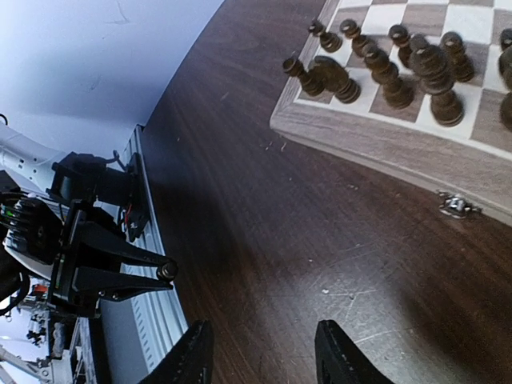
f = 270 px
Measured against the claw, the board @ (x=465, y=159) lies right.
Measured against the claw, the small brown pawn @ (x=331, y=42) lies right.
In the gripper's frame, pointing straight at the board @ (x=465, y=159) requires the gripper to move up.
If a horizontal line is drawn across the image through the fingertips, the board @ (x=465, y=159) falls above it.
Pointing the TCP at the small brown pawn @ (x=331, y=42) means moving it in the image up.
